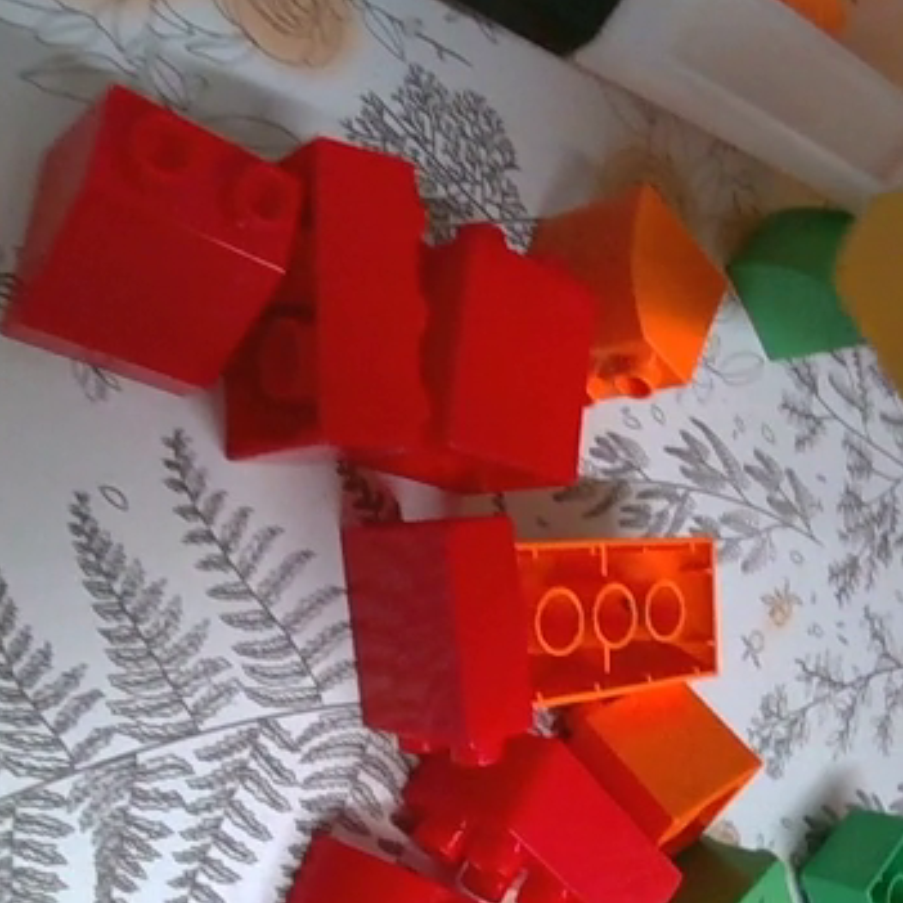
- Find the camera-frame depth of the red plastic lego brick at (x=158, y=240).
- approx. 0.142 metres
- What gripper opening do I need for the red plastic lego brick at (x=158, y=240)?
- approx. 0.037 metres
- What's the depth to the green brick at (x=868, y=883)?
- approx. 0.262 metres
